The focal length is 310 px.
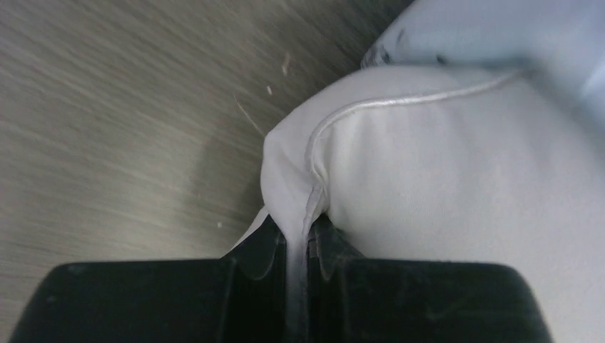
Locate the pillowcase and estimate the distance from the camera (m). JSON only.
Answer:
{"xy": [492, 32], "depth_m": 0.179}

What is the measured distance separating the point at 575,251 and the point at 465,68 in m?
0.120

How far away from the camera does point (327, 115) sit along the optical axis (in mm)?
145

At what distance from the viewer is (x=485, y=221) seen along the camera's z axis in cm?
16.8

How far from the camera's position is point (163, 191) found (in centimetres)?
19.1

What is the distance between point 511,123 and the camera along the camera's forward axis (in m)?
0.180

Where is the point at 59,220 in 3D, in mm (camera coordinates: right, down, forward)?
(-143, 28, 180)

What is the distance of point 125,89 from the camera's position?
0.154 metres

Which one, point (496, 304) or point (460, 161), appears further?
point (460, 161)

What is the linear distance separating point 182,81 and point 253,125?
4.6 centimetres

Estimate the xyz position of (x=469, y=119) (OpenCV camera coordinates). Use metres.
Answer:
(0.095, -0.031, 0.174)

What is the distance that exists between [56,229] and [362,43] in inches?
8.37

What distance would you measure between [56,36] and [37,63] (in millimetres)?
15

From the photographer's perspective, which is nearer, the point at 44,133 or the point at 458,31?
the point at 44,133

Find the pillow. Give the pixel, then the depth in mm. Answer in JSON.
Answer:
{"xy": [456, 179], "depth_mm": 167}

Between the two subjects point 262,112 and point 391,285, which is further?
point 262,112

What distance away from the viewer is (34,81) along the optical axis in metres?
0.141

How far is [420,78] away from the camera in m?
0.170

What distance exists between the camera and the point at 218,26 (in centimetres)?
15.3
